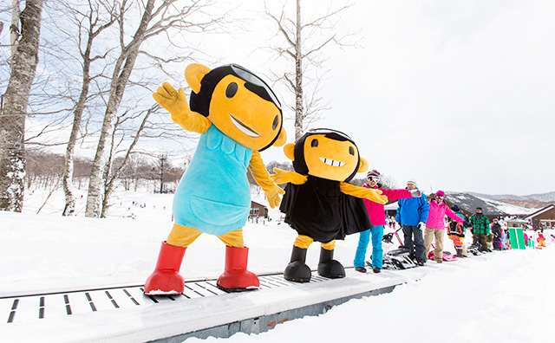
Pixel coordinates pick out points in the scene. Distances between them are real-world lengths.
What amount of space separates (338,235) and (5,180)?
574 cm

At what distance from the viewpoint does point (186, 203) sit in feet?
6.72

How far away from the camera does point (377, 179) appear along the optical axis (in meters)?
4.41

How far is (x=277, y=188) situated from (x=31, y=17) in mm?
5978

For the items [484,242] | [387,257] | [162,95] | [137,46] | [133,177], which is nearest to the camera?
[162,95]

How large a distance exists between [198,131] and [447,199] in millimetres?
33521

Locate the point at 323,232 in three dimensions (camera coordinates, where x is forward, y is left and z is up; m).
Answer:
(2.92, -0.50, -0.67)

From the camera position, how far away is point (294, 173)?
3.05m

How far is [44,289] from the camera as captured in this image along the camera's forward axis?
6.44 ft

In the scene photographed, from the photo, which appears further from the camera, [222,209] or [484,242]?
[484,242]

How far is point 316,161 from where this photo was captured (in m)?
2.96

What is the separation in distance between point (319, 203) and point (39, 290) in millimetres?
2516

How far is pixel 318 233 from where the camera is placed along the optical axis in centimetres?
291

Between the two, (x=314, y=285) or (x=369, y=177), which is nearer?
(x=314, y=285)

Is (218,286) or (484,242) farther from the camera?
(484,242)

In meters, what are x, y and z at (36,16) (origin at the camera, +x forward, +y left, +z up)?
(5.01, 4.55, 2.95)

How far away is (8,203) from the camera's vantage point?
15.5 ft

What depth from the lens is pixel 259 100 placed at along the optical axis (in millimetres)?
2324

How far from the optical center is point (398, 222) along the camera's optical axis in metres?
5.36

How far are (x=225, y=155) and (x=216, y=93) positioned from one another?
0.53 metres

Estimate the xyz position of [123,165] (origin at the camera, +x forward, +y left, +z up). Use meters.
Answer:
(9.02, 5.25, 0.22)

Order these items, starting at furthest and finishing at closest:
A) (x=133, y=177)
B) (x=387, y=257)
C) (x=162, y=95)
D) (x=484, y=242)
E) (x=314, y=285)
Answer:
(x=133, y=177)
(x=484, y=242)
(x=387, y=257)
(x=314, y=285)
(x=162, y=95)

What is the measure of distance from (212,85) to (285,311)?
1923mm
